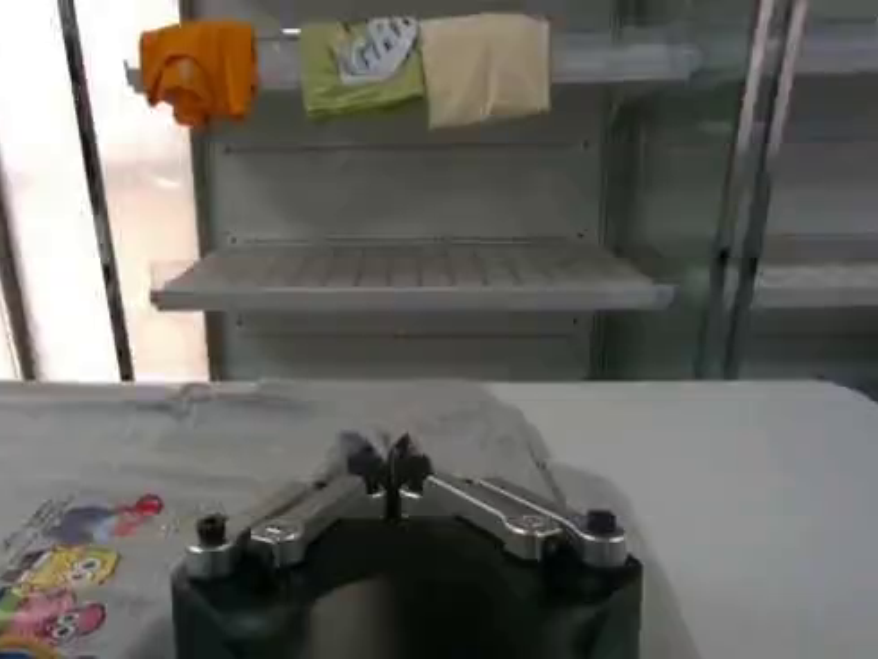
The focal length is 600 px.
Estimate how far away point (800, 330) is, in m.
1.314
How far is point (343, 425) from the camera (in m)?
0.437
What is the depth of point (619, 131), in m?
1.241
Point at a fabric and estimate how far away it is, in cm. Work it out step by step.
Pixel: (359, 58)
Edges: (301, 72), (421, 62)
Size in the image = sqrt((421 - 301)^2 + (72 - 62)^2) = 120 px
Actual size ≈ 18.5 cm
Depth = focal length * actual size / size in the image = 600 * 18.5 / 120 = 92.5 cm
